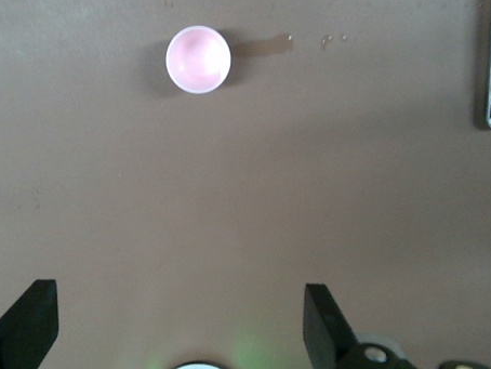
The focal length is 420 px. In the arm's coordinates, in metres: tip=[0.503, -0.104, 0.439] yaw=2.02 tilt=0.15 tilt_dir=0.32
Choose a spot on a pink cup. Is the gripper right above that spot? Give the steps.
Pink cup: at (198, 54)
Spot straight below the gripper: (206, 117)
Gap right in the picture ≈ -0.008 m
Gap up in the picture ≈ 0.089 m
Picture right, in the arm's axes = (cos(yaw), sin(yaw)) = (cos(2.02), sin(2.02)) = (-0.434, 0.901)
Picture up, in the arm's axes = (-sin(yaw), cos(yaw)) = (-0.901, -0.434)
Move = gap right * picture right + gap up * picture up = -0.008 * (-0.434, 0.901) + 0.089 * (-0.901, -0.434) = (-0.077, -0.046) m
New position = tip + move = (0.503, -0.104) + (-0.077, -0.046) = (0.426, -0.150) m
Length of the move = sqrt((-0.077)^2 + (-0.046)^2) = 0.090 m
Lined up (within 0.02 m)? 0.090 >= 0.02, so no
